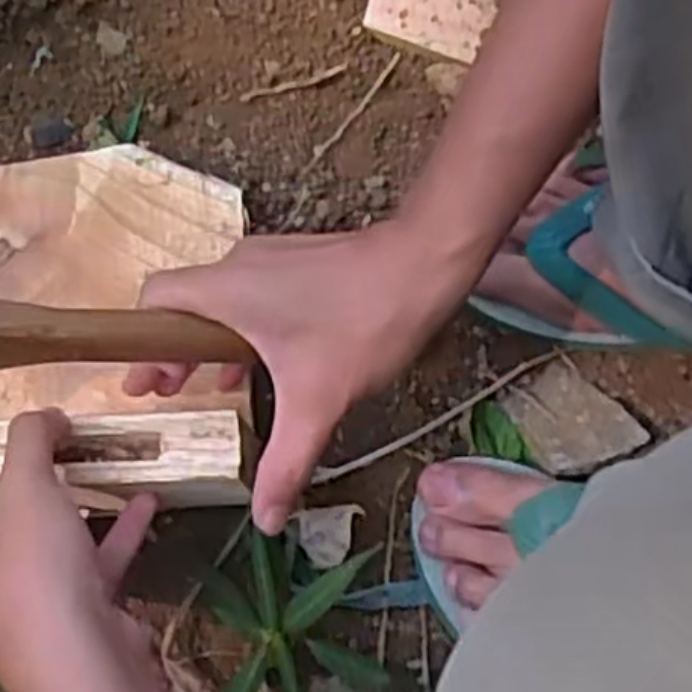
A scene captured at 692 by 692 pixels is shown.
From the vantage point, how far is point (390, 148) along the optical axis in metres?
0.575

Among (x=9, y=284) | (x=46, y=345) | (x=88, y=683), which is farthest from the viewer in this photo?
(x=9, y=284)

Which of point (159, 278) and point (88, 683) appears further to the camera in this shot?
point (159, 278)

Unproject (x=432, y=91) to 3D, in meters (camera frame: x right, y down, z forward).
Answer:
(0.054, -0.157, 0.578)

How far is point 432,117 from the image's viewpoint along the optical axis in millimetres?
581

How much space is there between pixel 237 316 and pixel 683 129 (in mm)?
186

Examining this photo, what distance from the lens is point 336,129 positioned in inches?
22.18

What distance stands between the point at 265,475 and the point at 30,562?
10.6cm

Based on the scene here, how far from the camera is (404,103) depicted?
576 mm

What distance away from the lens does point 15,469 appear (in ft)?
1.227

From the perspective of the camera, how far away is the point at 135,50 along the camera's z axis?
21.05 inches

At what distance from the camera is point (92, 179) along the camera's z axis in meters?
0.513

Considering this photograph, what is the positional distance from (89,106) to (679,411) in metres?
0.371

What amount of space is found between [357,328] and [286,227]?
172 millimetres

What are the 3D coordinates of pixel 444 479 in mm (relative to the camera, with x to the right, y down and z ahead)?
(47, 64, 508)

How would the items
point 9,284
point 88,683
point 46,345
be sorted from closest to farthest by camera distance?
point 88,683 → point 46,345 → point 9,284

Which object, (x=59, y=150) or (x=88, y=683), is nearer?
(x=88, y=683)

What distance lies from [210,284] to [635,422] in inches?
9.73

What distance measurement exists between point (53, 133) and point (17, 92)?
0.112 feet

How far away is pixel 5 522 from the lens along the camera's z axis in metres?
0.355

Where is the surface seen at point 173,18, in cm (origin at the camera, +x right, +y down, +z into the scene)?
(-10.2, -19.6, 53.8)

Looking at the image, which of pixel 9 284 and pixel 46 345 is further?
pixel 9 284

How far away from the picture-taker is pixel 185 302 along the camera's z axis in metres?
0.406
